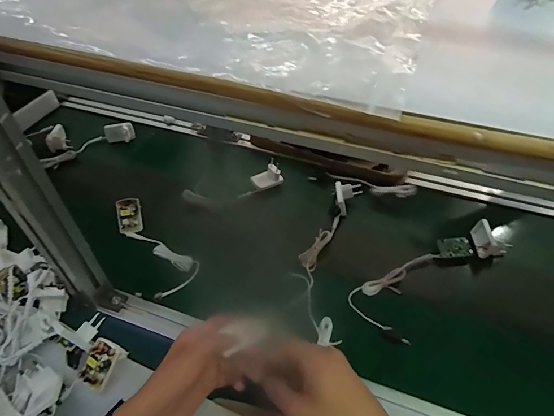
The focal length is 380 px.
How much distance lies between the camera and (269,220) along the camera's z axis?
31.87 inches

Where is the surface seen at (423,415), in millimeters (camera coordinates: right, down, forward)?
(189, 266, 491)

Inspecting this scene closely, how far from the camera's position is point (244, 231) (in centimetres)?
81.2

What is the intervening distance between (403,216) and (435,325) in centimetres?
21.6

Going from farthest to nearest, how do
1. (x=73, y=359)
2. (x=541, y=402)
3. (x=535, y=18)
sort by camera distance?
1. (x=541, y=402)
2. (x=73, y=359)
3. (x=535, y=18)

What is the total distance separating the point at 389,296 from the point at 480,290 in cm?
16.4

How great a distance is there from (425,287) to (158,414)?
54.7 centimetres

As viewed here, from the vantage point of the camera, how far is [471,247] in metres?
0.649

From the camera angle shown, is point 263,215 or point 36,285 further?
point 263,215

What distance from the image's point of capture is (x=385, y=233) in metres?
0.780

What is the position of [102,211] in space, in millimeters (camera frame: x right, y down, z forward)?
(-424, 9, 930)

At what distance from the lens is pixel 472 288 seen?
70.5 cm

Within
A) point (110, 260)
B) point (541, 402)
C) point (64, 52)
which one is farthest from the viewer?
point (110, 260)

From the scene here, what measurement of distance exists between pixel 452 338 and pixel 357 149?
0.578 meters

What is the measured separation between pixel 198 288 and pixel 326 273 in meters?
0.274

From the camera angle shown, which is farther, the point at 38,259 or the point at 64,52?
the point at 38,259

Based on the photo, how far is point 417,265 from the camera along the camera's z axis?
0.650m

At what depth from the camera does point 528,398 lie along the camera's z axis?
0.594 metres

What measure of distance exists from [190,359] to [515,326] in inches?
21.48

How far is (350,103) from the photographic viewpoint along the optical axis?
0.240 metres

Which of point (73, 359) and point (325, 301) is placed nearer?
point (73, 359)

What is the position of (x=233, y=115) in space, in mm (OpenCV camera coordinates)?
(-33, -71, 292)

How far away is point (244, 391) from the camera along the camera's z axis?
0.457m
